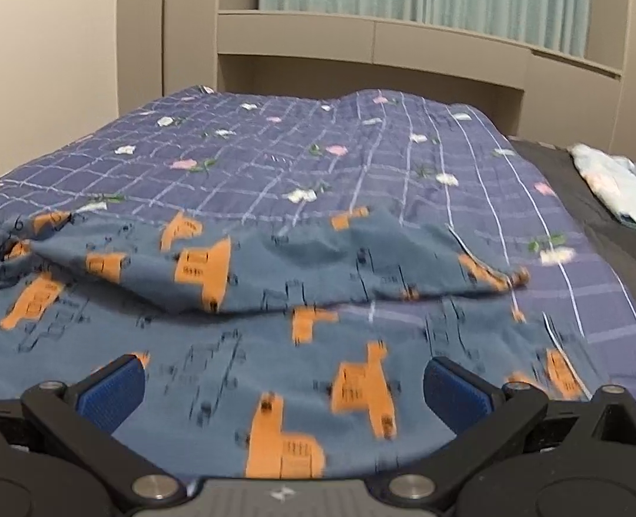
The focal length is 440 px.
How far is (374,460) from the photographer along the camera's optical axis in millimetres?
220

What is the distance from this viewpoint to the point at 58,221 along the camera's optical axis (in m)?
0.441

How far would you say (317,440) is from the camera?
0.237 metres

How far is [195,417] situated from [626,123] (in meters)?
2.114

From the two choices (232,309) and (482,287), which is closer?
(232,309)

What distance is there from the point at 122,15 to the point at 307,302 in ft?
6.693

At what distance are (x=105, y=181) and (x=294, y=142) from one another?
393 mm

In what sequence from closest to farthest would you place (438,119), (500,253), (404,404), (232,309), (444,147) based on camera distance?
(404,404) < (232,309) < (500,253) < (444,147) < (438,119)

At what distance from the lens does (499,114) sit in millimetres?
1798

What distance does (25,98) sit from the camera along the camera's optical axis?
1.334 meters

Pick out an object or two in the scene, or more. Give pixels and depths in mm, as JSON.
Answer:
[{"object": "purple checked quilt", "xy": [280, 152], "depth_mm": 785}]

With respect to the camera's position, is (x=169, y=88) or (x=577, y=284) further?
(x=169, y=88)

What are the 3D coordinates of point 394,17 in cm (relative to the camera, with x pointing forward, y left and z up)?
(196.5, -40.7, 121.6)

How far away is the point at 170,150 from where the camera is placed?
2.517ft

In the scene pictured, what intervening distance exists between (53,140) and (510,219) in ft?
5.700

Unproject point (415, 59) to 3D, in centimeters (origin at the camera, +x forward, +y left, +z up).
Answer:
(165.7, -41.6, 82.3)

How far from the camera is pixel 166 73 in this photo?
1837 mm

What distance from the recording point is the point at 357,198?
1.863 feet
